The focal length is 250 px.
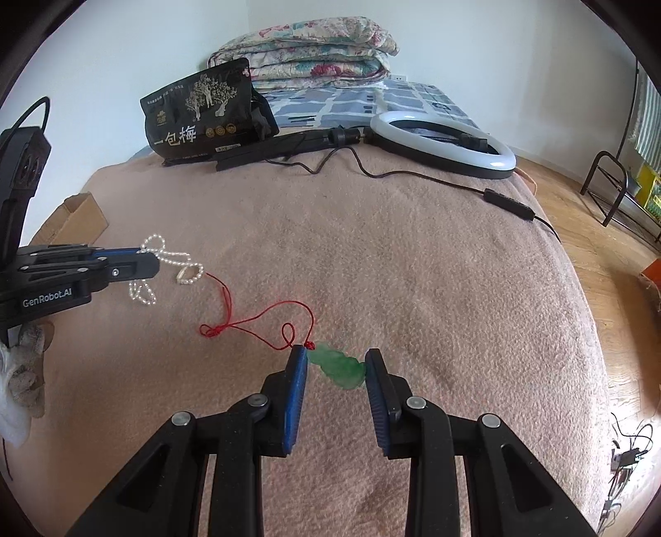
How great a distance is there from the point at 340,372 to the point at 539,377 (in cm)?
14.1

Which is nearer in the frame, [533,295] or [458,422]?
[458,422]

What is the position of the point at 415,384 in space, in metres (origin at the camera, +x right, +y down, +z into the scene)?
(0.048, 0.057, 0.135)

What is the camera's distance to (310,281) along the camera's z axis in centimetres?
18.3

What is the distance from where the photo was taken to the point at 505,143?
109.8 cm

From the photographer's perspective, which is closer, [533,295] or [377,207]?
[533,295]

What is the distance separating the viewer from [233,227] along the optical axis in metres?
0.227

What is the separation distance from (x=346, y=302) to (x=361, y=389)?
6.0 centimetres

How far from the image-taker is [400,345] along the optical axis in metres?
0.150

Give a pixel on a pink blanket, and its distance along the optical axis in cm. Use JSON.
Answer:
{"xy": [413, 269], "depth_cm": 18.6}

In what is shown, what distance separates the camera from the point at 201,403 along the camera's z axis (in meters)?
0.130

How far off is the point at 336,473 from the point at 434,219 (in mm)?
221

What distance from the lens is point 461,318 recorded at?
15.8 centimetres

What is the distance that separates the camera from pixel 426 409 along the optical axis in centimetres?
7.3

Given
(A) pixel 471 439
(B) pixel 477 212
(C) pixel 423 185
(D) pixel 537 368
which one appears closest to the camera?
(A) pixel 471 439

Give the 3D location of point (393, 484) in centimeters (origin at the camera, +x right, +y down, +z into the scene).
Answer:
(3.2, 10.4, 10.1)

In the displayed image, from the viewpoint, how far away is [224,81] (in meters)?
0.239

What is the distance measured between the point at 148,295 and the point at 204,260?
0.062 meters

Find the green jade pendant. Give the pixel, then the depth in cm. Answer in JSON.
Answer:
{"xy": [339, 364], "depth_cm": 11.7}
